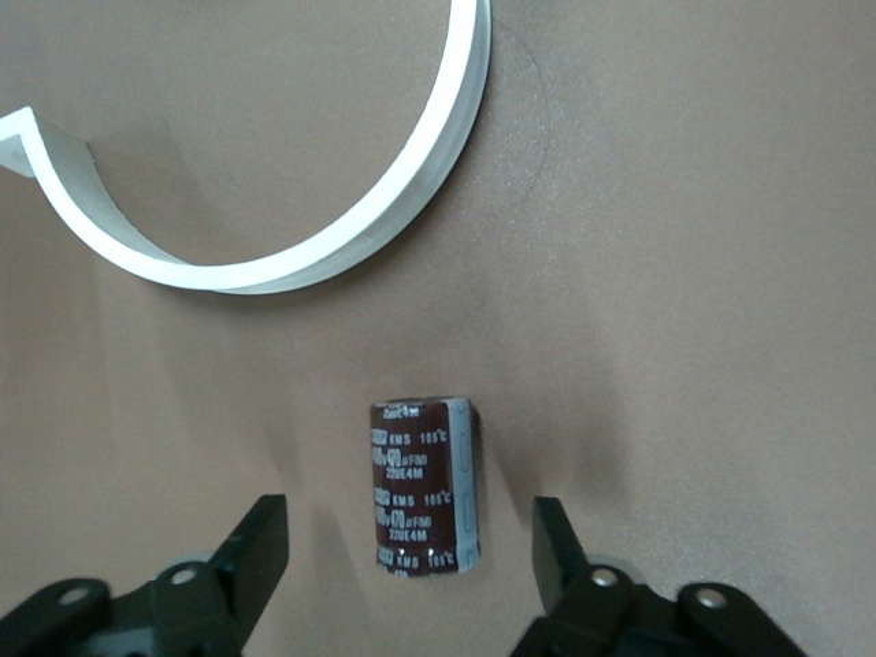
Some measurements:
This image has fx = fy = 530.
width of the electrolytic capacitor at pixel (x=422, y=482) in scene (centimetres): 2.8
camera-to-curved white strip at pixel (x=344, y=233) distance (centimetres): 14.7
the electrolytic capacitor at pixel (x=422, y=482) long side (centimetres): 4.6
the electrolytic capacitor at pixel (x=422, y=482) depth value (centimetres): 13.7
